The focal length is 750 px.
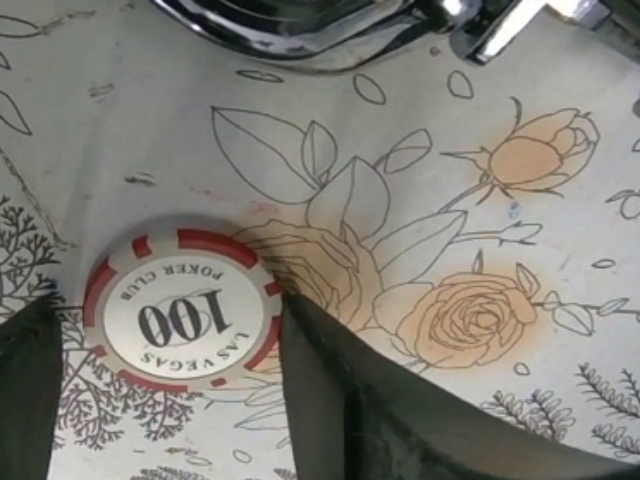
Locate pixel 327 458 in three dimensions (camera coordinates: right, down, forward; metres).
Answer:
(0.001, 0.029, 0.103)

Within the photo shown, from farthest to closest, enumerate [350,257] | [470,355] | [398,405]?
1. [470,355]
2. [350,257]
3. [398,405]

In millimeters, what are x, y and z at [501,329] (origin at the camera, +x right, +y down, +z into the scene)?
(37, 19, 168)

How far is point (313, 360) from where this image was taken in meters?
0.113

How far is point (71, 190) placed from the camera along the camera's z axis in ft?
0.423

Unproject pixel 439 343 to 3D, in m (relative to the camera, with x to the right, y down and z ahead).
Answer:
(0.024, 0.022, 0.167)

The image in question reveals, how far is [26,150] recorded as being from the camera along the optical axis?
0.403ft

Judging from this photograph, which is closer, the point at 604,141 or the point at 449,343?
the point at 604,141

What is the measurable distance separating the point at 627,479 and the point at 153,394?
0.130 m

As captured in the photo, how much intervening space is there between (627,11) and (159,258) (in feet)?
0.278

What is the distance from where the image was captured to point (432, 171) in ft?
0.464

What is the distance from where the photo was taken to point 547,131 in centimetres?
14.1

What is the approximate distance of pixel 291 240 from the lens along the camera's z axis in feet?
0.474

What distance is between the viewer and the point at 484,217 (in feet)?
0.492

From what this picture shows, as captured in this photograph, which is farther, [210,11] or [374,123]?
[374,123]

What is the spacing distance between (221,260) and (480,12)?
2.68 inches

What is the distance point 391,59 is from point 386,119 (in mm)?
11

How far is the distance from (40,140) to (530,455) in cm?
9.0

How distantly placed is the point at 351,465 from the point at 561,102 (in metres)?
0.079

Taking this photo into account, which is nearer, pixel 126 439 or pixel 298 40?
pixel 298 40

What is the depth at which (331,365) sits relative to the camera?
0.347 ft

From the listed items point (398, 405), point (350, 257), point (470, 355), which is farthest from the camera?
point (470, 355)

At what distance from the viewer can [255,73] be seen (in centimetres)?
12.4
